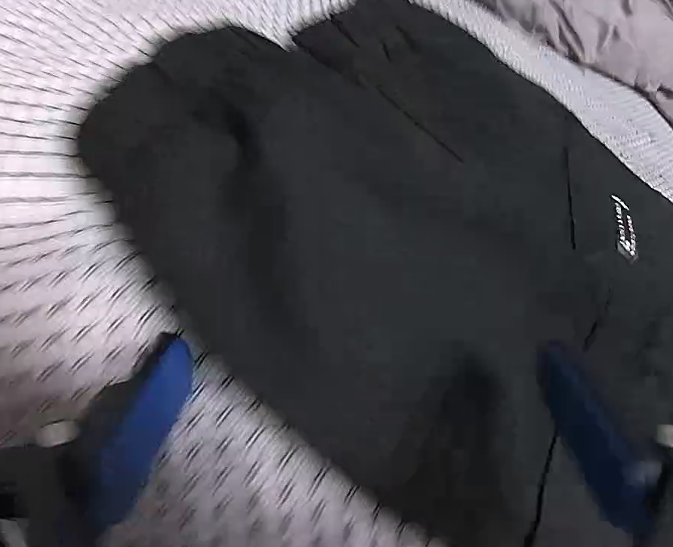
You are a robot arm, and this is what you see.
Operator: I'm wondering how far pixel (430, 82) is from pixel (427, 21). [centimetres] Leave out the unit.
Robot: 8.3
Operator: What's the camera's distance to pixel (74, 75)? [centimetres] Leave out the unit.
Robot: 18.4
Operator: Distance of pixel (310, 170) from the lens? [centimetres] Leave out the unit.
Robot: 20.0
